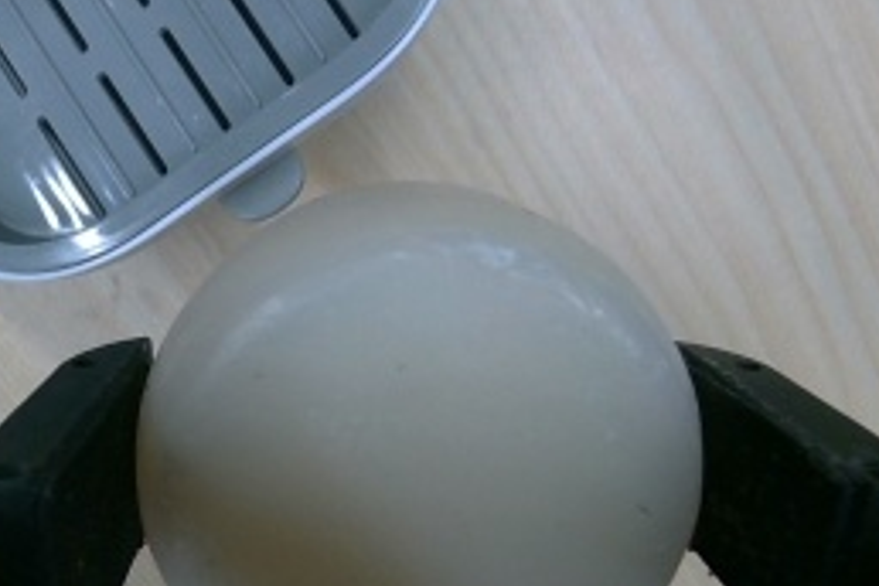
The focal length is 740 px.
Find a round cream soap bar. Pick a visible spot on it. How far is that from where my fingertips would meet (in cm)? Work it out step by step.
Where the fingertips would meet: pixel (401, 383), depth ≈ 11.2 cm
Round cream soap bar: pixel (420, 424), depth ≈ 7.0 cm
Forward = object depth - fingertip depth = 7.0 - 11.2 = -4.2 cm
Right of the fingertips ≈ -0.1 cm
Down from the fingertips ≈ 0.1 cm
Total distance = sqrt(forward^2 + right^2 + down^2) = sqrt((-4.2)^2 + (-0.1)^2 + 0.1^2) = 4.2 cm
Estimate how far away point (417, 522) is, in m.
0.073
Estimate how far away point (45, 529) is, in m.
0.065
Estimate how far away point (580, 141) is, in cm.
20.3
